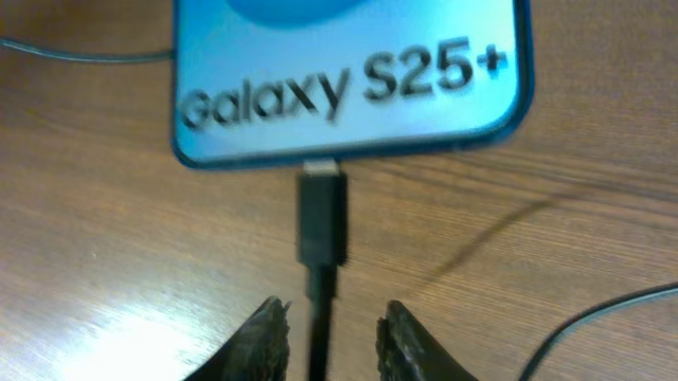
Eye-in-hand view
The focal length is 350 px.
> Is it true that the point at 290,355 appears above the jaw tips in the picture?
No.
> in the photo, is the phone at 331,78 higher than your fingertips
Yes.
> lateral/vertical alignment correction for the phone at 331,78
Approximately 1 mm to the left and 63 mm up.
